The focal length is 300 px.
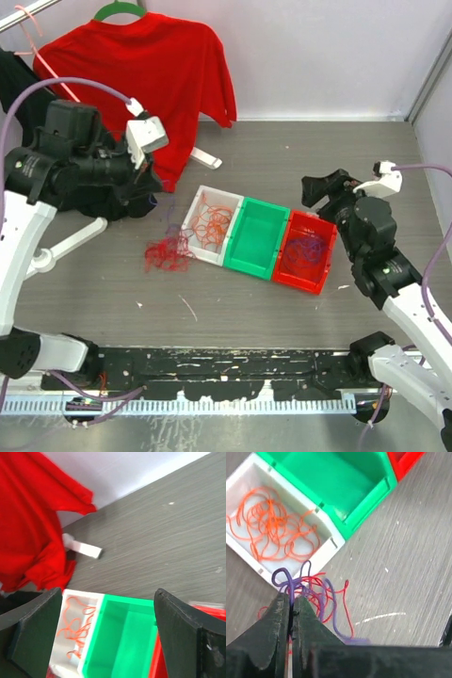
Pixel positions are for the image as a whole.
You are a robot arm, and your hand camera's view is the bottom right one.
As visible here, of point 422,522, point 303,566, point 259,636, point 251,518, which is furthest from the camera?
point 422,522

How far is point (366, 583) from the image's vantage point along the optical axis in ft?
1.592

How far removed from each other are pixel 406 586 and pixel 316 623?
40.3 centimetres

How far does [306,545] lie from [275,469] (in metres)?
0.127

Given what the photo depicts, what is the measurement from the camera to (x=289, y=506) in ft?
1.525

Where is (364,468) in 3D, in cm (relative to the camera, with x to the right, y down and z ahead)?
(3.8, -15.2, 48.5)

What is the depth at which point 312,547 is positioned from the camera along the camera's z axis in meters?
0.478

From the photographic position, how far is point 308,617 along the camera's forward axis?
0.109 m

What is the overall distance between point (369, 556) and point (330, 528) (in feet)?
0.316

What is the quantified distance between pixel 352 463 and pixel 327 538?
134 millimetres

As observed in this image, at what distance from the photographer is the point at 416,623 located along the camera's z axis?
48.6 centimetres

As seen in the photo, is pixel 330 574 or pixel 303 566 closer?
pixel 303 566

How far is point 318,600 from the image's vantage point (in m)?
0.461

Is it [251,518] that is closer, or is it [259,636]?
[259,636]

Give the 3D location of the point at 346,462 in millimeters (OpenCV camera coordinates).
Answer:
(10, -169, 503)

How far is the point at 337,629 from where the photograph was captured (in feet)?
1.549

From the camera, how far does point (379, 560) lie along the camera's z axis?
49.2 centimetres
